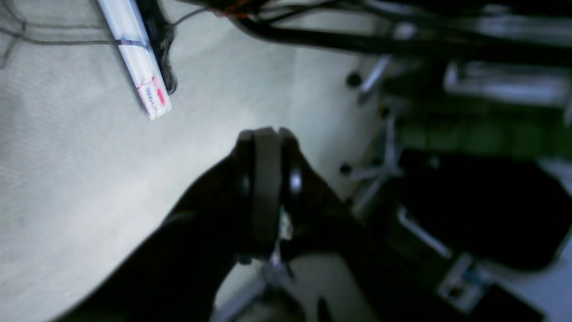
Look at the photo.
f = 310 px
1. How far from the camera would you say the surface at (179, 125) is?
The estimated depth of the surface at (179, 125) from the camera is 873 millimeters.
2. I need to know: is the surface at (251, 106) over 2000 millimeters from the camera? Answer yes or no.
no
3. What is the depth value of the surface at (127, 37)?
The estimated depth of the surface at (127, 37) from the camera is 649 millimeters.
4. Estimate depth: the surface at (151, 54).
The surface at (151, 54) is at a depth of 697 millimeters.
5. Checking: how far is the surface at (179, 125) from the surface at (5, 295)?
The distance separating the surface at (179, 125) and the surface at (5, 295) is roughly 632 millimeters.
